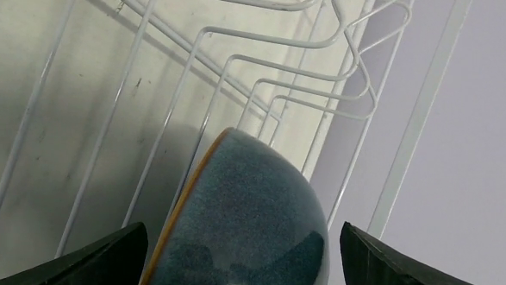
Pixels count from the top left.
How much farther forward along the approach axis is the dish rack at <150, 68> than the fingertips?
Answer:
~0.077 m
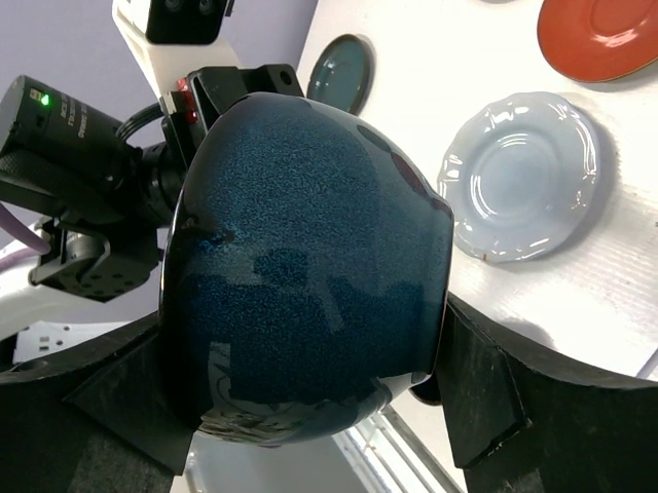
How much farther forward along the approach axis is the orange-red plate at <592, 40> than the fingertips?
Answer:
~0.241 m
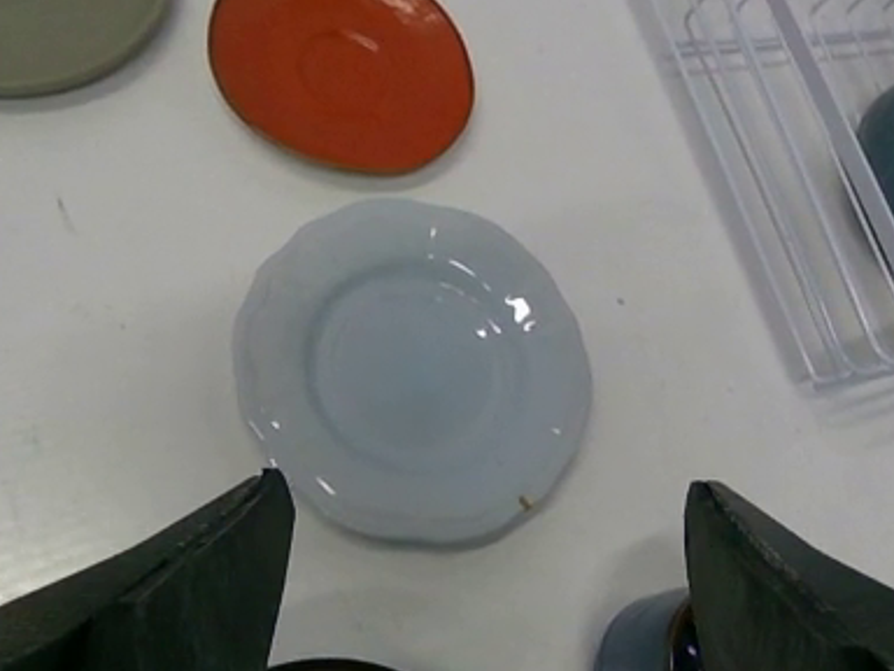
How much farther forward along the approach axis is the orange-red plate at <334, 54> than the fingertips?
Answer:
~0.305 m
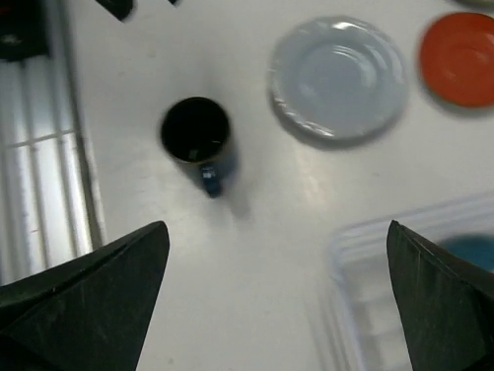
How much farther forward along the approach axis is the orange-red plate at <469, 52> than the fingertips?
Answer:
~0.315 m
